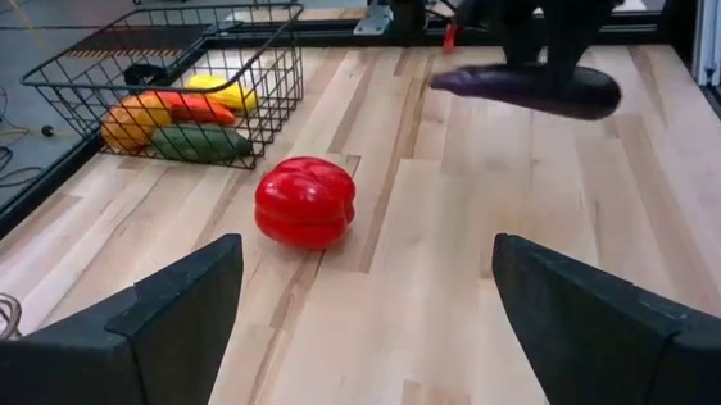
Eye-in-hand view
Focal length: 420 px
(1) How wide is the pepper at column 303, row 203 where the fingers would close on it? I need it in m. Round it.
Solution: 0.08 m
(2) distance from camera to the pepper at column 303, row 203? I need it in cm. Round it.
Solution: 34 cm
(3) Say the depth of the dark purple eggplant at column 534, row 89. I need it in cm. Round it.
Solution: 34 cm
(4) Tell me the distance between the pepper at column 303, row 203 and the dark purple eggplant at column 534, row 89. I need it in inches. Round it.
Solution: 8 in
